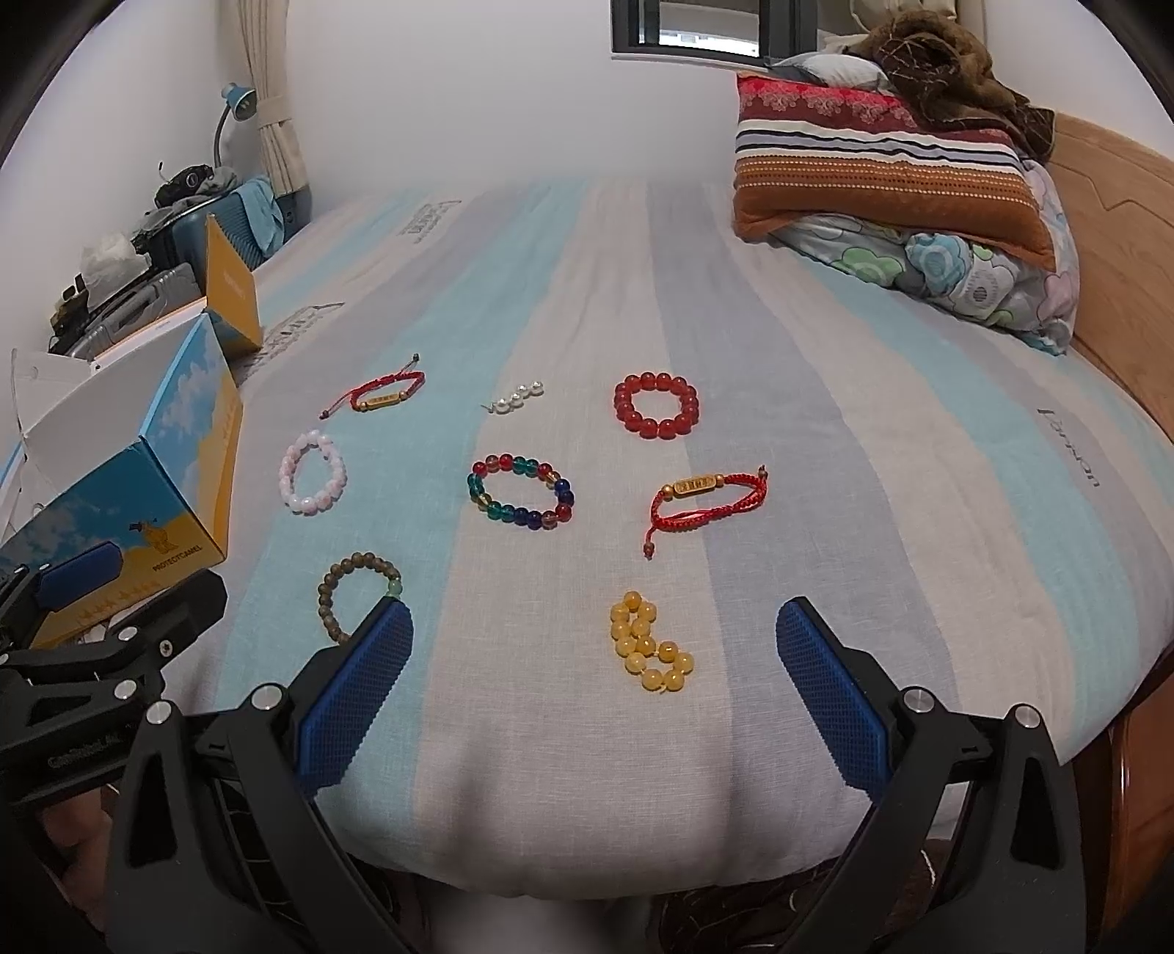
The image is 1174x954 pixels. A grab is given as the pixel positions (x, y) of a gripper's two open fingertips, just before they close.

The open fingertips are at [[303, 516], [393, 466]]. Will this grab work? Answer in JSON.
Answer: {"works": false, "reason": "slips"}

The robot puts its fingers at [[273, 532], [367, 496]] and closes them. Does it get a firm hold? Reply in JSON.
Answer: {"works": false, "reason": "slips"}

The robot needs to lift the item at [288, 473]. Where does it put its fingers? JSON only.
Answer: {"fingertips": [[272, 493], [356, 453]]}

